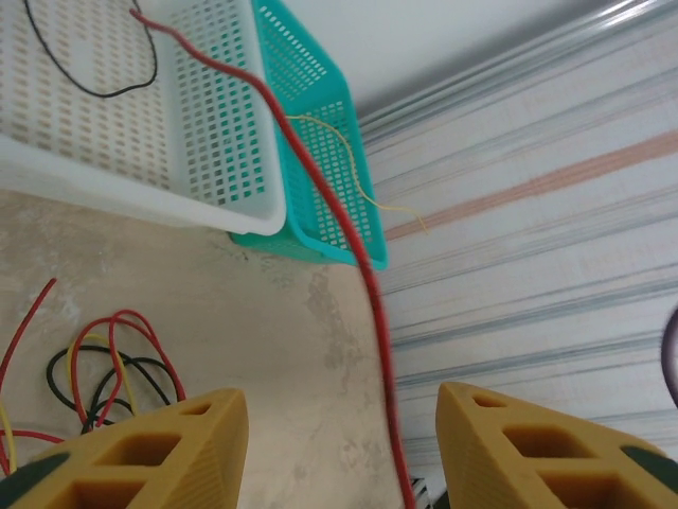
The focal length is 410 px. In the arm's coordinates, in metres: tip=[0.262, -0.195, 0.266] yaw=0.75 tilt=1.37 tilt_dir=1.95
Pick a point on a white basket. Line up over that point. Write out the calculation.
White basket: pixel (212, 106)
Spot straight below the gripper: left of the picture
Error right in the picture ≈ 0.057 m
Error up in the picture ≈ 0.356 m
Picture right, in the arm's axes = (cos(yaw), sin(yaw)) = (cos(0.75), sin(0.75)) = (0.732, 0.682)
Picture up, in the arm's axes = (-sin(yaw), cos(yaw)) = (-0.682, 0.732)
Move = error right × picture right + error up × picture up = 0.057 × (0.732, 0.682) + 0.356 × (-0.682, 0.732) = (-0.201, 0.299) m
New position = tip + move = (0.262, -0.195) + (-0.201, 0.299) = (0.061, 0.104) m
Distance to move = √((-0.201)² + 0.299²) = 0.360 m
Already lined up (within 0.02 m)? 0.360 ≥ 0.02, so no
